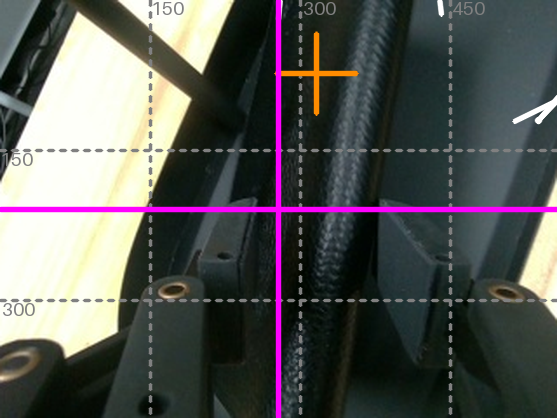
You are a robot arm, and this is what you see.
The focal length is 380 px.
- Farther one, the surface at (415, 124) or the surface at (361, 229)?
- The surface at (415, 124).
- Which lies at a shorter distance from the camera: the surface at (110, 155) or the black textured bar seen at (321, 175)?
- The black textured bar seen at (321, 175).
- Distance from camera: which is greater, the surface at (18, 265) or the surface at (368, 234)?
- The surface at (18, 265).
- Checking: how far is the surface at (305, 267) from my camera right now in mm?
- Around 96 mm.
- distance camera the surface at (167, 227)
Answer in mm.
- Around 192 mm.
